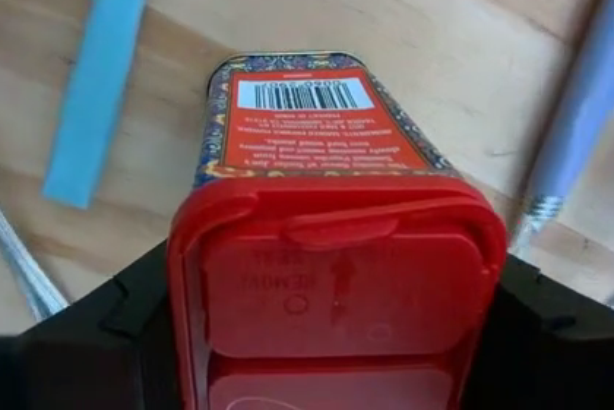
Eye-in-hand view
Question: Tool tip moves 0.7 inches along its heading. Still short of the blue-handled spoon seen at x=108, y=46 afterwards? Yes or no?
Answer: Yes

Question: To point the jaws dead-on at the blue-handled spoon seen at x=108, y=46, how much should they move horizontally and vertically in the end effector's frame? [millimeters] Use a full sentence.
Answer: To center the blue-handled spoon seen at x=108, y=46 on the tool axis, the gripper moves 52 millimeters to the left and 39 millimeters up.

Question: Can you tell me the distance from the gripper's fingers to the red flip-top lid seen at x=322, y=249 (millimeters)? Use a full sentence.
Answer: The gap between the jaw tips and the red flip-top lid seen at x=322, y=249 is about 49 millimeters.

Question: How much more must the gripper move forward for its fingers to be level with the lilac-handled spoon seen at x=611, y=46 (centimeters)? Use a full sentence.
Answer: The approach-axis offset between the TCP and the lilac-handled spoon seen at x=611, y=46 is 3.3 centimeters.

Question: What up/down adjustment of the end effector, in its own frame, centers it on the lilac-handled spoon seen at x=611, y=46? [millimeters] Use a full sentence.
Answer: The TCP, moving up or down in the gripper frame to center on the lilac-handled spoon seen at x=611, y=46, needs to go 39 millimeters up.

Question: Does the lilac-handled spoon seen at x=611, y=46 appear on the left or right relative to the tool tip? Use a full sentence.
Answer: Relative to the end effector, the lilac-handled spoon seen at x=611, y=46 falls on the right.

